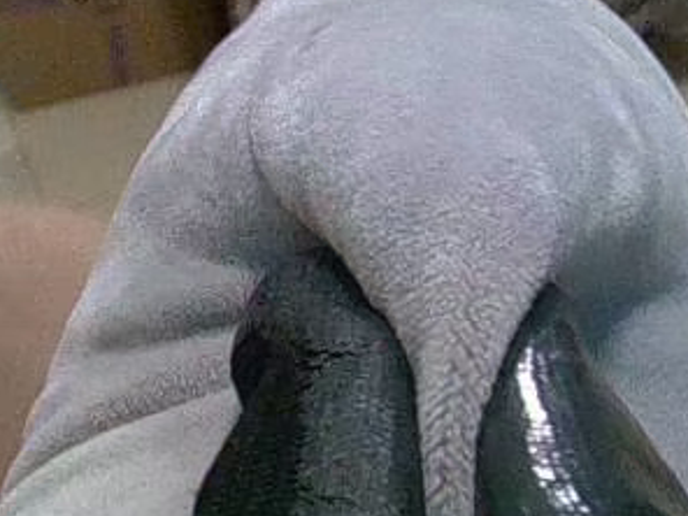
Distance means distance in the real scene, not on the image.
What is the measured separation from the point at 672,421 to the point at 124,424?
2.61 inches

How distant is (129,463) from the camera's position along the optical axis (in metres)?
0.12

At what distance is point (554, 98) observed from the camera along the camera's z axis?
0.09 meters

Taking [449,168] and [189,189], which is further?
[189,189]

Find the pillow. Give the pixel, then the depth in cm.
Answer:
(449,138), 7.8 cm

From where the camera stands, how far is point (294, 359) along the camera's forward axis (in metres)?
0.07

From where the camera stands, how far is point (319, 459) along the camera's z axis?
0.204ft

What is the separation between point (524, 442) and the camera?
6.3cm

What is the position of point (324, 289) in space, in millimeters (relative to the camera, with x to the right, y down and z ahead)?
(-2, 2, 73)

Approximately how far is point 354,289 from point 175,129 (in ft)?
0.19

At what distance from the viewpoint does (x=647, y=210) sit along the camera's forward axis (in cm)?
9.9

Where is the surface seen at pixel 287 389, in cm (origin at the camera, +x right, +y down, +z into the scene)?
(-0.4, 0.9, 6.7)

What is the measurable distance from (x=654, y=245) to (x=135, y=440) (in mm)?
66

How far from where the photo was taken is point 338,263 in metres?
0.08

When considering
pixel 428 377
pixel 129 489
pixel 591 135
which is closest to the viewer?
pixel 428 377

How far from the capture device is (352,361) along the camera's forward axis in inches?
2.65

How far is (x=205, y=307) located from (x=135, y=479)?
0.02m

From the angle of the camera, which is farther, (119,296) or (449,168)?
(119,296)
